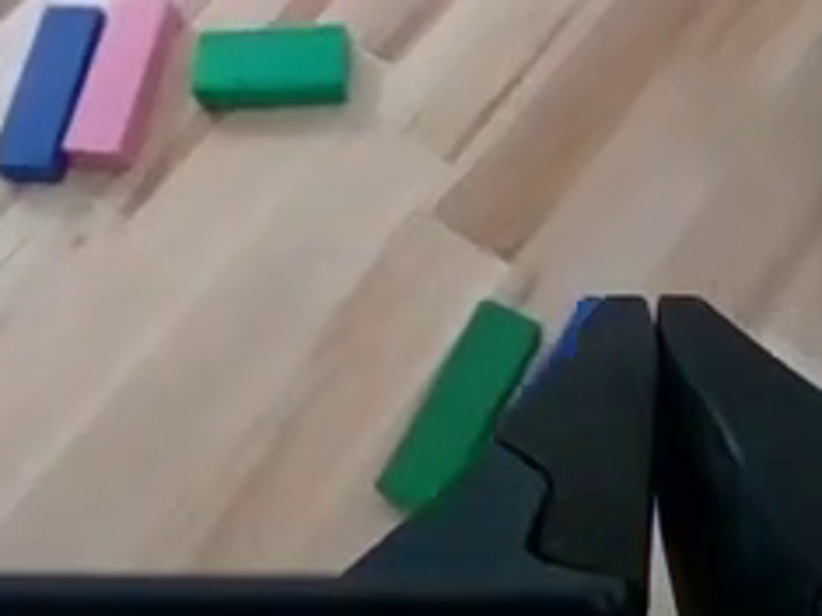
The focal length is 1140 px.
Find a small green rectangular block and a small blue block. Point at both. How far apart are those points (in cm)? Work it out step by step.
Small green rectangular block: at (281, 64), depth ≈ 45.1 cm
Small blue block: at (33, 159), depth ≈ 43.5 cm
Offset across the image ≈ 10.0 cm
Depth offset = 45.1 - 43.5 = 1.6 cm
Total distance = sqrt(offset across the image^2 + depth offset^2) = sqrt(10.0^2 + 1.6^2) = 10.1 cm
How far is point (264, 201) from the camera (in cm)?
43.8
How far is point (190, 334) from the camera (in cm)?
41.5
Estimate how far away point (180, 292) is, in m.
0.42
